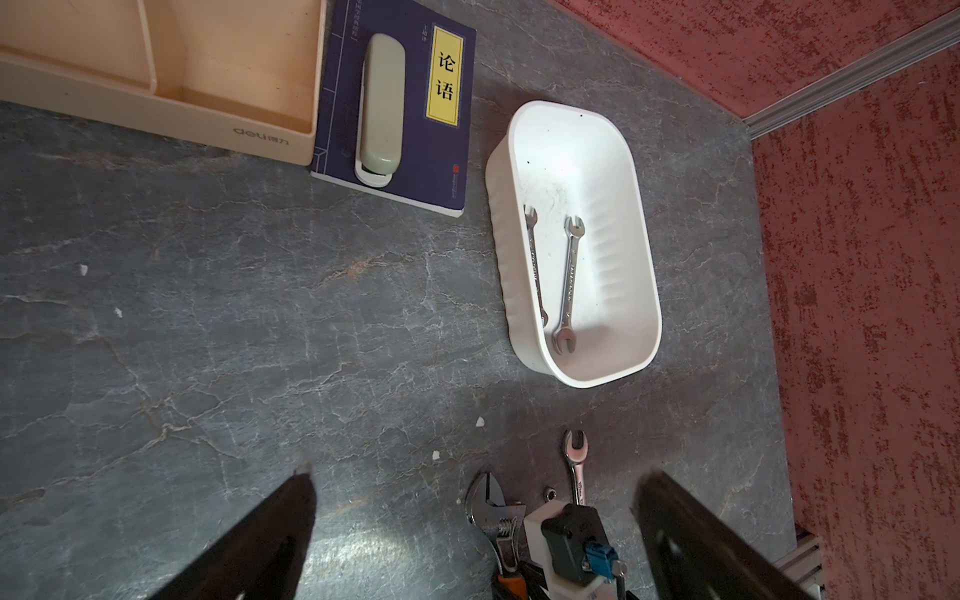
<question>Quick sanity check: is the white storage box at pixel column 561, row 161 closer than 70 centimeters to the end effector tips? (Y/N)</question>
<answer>Y.</answer>
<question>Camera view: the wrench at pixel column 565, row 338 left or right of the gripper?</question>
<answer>Right.</answer>
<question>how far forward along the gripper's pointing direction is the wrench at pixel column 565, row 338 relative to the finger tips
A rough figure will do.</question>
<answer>Approx. 24 centimeters.</answer>
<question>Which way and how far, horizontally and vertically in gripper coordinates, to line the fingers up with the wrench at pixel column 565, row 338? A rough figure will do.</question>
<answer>10 centimeters right, 11 centimeters down.</answer>
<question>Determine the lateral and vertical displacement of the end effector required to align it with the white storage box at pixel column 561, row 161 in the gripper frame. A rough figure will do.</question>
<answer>10 centimeters right, 4 centimeters up.</answer>
